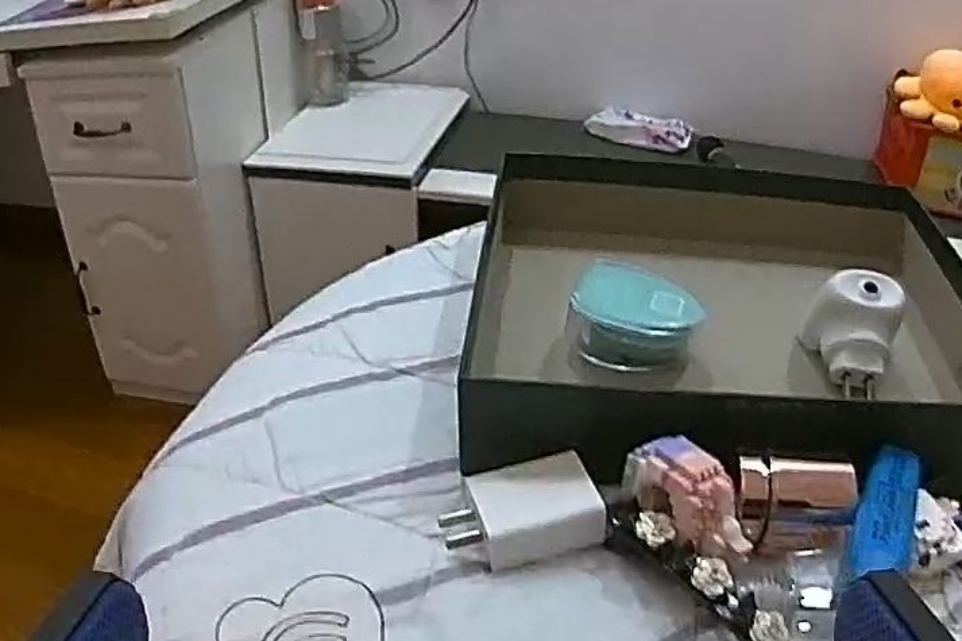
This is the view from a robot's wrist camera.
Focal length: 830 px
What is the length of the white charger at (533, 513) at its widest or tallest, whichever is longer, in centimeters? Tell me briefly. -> Physically, the white charger at (533, 513) is about 6.9cm in length.
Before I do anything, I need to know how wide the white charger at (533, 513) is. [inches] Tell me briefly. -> For the white charger at (533, 513), the width is 1.6in.
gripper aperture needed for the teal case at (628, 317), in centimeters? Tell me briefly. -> The teal case at (628, 317) measures 6.6cm across.
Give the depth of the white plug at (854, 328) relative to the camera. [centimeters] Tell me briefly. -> From the lens, the white plug at (854, 328) is about 39.8cm away.
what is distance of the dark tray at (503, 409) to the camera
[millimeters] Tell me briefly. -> The z-distance from the camera to the dark tray at (503, 409) is 347mm.
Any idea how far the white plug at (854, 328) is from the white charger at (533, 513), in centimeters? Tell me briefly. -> As the crow flies, the white plug at (854, 328) to the white charger at (533, 513) is 20.1cm.
